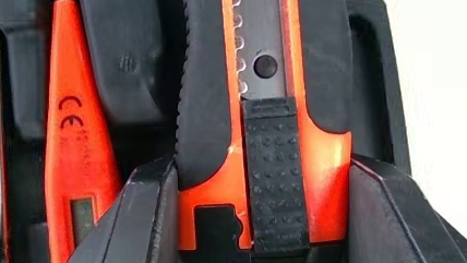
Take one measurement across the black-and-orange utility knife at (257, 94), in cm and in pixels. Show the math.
Real size ≈ 3.4 cm
Opposite edges: (181, 94), (350, 95)
Apparent size = sqrt((350 - 181)^2 + (95 - 94)^2) = 169 px
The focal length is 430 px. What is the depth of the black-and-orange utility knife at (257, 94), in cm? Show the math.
Distance = focal length * real size / apparent size = 430 * 3.4 / 169 = 8.7 cm
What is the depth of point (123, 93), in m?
0.105
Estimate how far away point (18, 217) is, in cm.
10.9
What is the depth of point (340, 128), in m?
0.085
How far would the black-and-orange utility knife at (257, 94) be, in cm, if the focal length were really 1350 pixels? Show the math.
Distance = focal length * real size / apparent size = 1350 * 3.4 / 169 = 27.2 cm
